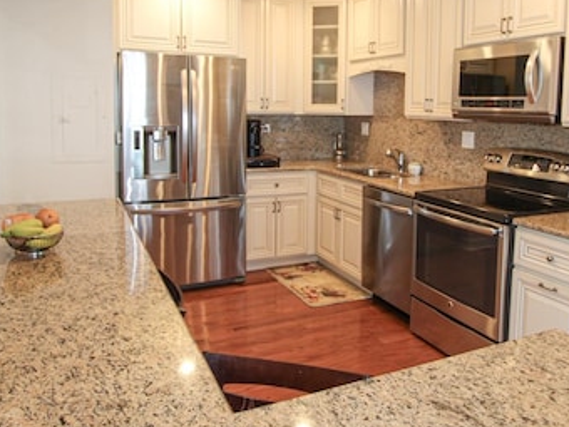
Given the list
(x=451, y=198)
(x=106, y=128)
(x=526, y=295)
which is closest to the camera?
(x=526, y=295)

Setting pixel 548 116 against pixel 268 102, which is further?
pixel 268 102

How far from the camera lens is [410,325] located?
3096 mm

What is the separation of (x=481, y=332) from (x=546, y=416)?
191 centimetres

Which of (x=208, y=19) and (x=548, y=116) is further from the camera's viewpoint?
(x=208, y=19)

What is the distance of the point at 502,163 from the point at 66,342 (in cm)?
254

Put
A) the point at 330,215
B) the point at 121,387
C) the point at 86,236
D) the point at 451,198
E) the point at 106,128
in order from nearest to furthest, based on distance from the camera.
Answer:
1. the point at 121,387
2. the point at 86,236
3. the point at 451,198
4. the point at 106,128
5. the point at 330,215

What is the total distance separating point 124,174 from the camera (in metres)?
3.46

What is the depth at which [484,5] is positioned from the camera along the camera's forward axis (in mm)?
2607

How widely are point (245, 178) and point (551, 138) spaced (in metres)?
2.16

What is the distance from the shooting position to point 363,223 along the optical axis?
11.5ft

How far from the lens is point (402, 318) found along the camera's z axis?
3314 mm

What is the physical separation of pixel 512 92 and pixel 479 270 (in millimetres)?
933

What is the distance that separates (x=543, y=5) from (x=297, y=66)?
2.23 m

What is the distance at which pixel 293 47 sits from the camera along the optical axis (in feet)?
13.6

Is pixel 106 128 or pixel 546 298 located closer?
pixel 546 298

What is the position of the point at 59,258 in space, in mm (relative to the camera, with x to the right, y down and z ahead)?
(-709, 132, 1651)

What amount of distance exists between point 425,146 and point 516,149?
88 cm

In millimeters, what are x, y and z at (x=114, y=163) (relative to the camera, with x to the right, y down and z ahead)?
(-1119, -351, 3342)

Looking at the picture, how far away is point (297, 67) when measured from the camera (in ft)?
13.6

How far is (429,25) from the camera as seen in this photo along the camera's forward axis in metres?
3.04

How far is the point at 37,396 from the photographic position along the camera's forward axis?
0.88 metres

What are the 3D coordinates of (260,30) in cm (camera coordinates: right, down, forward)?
(-20, -155, 401)
